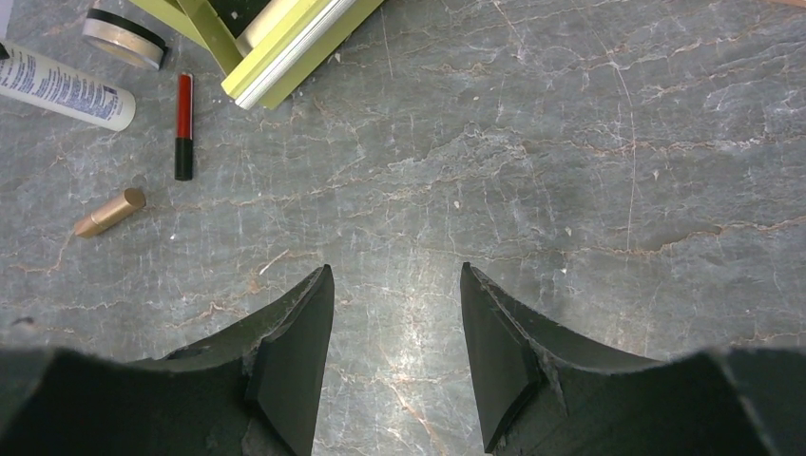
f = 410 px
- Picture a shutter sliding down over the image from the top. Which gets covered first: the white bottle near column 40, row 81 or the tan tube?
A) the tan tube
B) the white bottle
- B
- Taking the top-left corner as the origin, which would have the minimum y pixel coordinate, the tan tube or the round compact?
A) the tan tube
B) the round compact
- B
